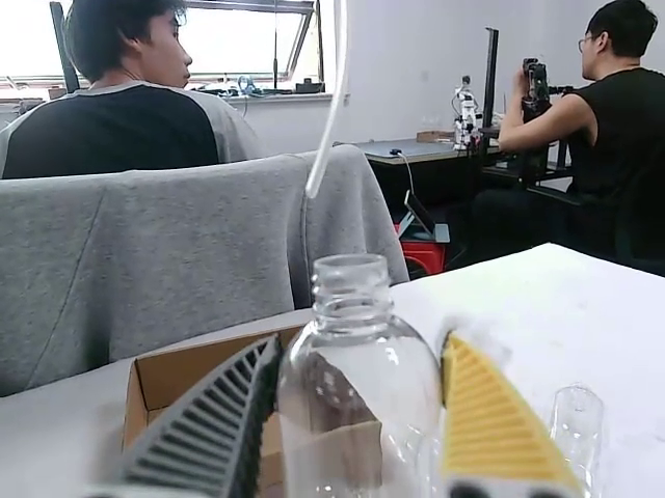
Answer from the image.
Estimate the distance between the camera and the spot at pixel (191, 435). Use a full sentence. The camera sees the spot at pixel (191, 435) at a depth of 8.7 centimeters.
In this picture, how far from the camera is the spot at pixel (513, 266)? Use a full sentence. The camera is separated from the spot at pixel (513, 266) by 69.1 centimeters.
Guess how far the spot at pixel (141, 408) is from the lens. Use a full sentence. The distance from the camera to the spot at pixel (141, 408) comes out to 43.2 centimeters.
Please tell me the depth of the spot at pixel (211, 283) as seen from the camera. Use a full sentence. The camera depth at the spot at pixel (211, 283) is 57.5 centimeters.
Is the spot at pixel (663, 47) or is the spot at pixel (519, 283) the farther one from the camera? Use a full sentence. Between the spot at pixel (663, 47) and the spot at pixel (519, 283), the greater distance from the camera belongs to the spot at pixel (663, 47).
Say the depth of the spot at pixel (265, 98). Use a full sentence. The spot at pixel (265, 98) is at a depth of 261.1 centimeters.
